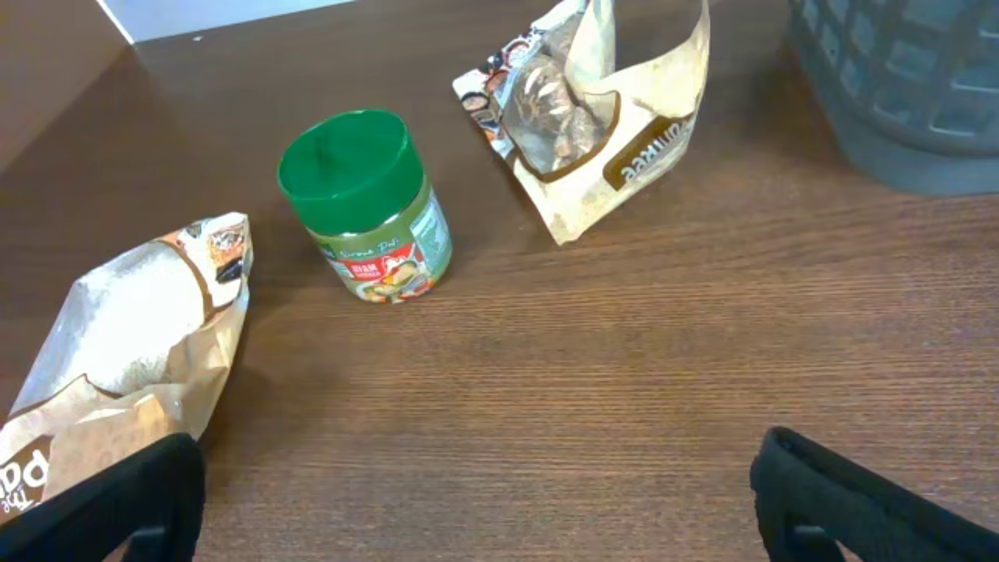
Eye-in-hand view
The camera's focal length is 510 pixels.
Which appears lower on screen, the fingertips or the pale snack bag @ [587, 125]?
the fingertips
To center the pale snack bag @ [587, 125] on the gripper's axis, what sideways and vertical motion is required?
5.1 cm to the right, then 2.4 cm up
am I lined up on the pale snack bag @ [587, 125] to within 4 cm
no
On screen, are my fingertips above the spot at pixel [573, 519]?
yes
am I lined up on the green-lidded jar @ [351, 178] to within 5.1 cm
no
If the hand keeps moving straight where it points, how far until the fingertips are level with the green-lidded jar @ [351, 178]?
15.6 cm
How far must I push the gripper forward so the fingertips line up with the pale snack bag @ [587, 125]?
23.4 cm
